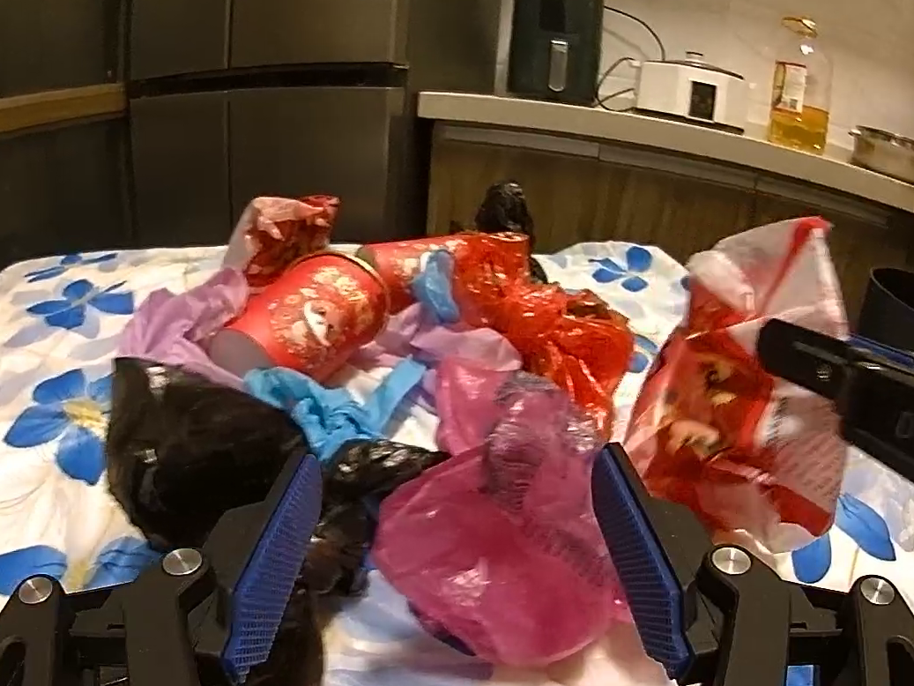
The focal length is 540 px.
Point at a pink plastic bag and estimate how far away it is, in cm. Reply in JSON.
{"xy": [490, 544], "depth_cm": 13.3}
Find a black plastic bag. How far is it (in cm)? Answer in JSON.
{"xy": [196, 449], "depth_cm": 13.2}
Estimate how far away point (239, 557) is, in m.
0.07
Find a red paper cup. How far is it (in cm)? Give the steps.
Location: (323, 309)
Edges: (268, 285), (341, 367)
Apparent span = sqrt((341 - 268)^2 + (367 - 285)^2) = 110 px
Real span: about 5.6 cm
Distance = focal length * real span / apparent span = 540 * 5.6 / 110 = 27.5 cm
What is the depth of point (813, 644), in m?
0.06
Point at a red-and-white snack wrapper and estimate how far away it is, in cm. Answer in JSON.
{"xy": [730, 441], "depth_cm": 15.3}
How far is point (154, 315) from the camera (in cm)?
24.7
